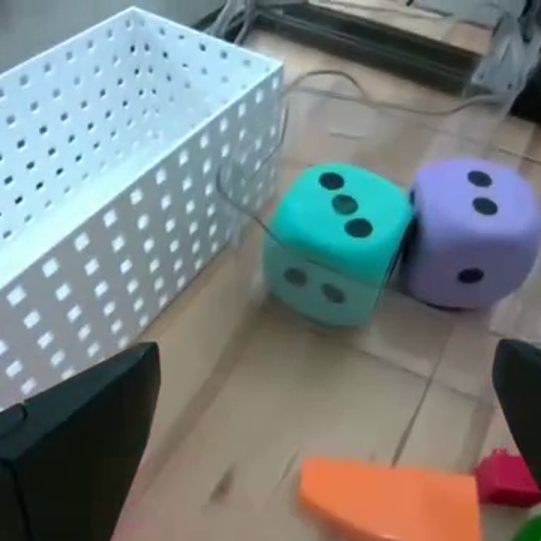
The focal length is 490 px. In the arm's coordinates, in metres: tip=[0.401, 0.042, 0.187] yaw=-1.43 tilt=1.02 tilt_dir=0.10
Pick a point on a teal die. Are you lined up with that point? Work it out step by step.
Teal die: pixel (344, 212)
Going straight down, the gripper lands at: (284, 536)
Gap right in the image ≈ 0.034 m
Gap up in the image ≈ 0.170 m
Image right, in the arm's axes = (cos(yaw), sin(yaw)) = (cos(-1.43), sin(-1.43)) = (0.140, -0.990)
Image up, in the arm's axes = (-sin(yaw), cos(yaw)) = (0.990, 0.140)
Move = gap right × image right + gap up × image up = 0.034 × (0.140, -0.990) + 0.170 × (0.990, 0.140) = (0.173, -0.010) m
Goal = tip + move = (0.401, 0.042) + (0.173, -0.010) = (0.574, 0.032) m
Distance to move = √(0.173² + (-0.010)²) = 0.173 m
Lined up (within 0.02 m)? 0.173 ≥ 0.02, so no
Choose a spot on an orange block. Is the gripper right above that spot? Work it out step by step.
Orange block: pixel (400, 504)
Going straight down, the gripper lands at: (284, 536)
Gap right in the image ≈ 0.060 m
Gap up in the image ≈ 0.010 m
Image right, in the arm's axes = (cos(yaw), sin(yaw)) = (cos(-1.43), sin(-1.43)) = (0.140, -0.990)
Image up, in the arm's axes = (-sin(yaw), cos(yaw)) = (0.990, 0.140)
Move = gap right × image right + gap up × image up = 0.060 × (0.140, -0.990) + 0.010 × (0.990, 0.140) = (0.018, -0.058) m
Goal = tip + move = (0.401, 0.042) + (0.018, -0.058) = (0.419, -0.016) m
Distance to move = √(0.018² + (-0.058)²) = 0.061 m
Lined up (within 0.02 m)? 0.061 ≥ 0.02, so no
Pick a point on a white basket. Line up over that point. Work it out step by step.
White basket: pixel (14, 226)
Going straight down, the gripper lands at: (284, 536)
Gap right in the image ≈ -0.208 m
Gap up in the image ≈ 0.207 m
Image right, in the arm's axes = (cos(yaw), sin(yaw)) = (cos(-1.43), sin(-1.43)) = (0.140, -0.990)
Image up, in the arm's axes = (-sin(yaw), cos(yaw)) = (0.990, 0.140)
Move = gap right × image right + gap up × image up = -0.208 × (0.140, -0.990) + 0.207 × (0.990, 0.140) = (0.176, 0.235) m
Goal = tip + move = (0.401, 0.042) + (0.176, 0.235) = (0.577, 0.277) m
Distance to move = √(0.176² + 0.235²) = 0.294 m
Lined up before moving (within 0.02 m)? 0.294 ≥ 0.02, so no
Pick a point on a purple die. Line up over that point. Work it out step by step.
Purple die: pixel (474, 248)
Going straight down, the gripper lands at: (284, 536)
Gap right in the image ≈ 0.120 m
Gap up in the image ≈ 0.155 m
Image right, in the arm's axes = (cos(yaw), sin(yaw)) = (cos(-1.43), sin(-1.43)) = (0.140, -0.990)
Image up, in the arm's axes = (-sin(yaw), cos(yaw)) = (0.990, 0.140)
Move = gap right × image right + gap up × image up = 0.120 × (0.140, -0.990) + 0.155 × (0.990, 0.140) = (0.170, -0.097) m
Goal = tip + move = (0.401, 0.042) + (0.170, -0.097) = (0.571, -0.055) m
Distance to move = √(0.170² + (-0.097)²) = 0.196 m
Lined up before moving (within 0.02 m)? 0.196 ≥ 0.02, so no
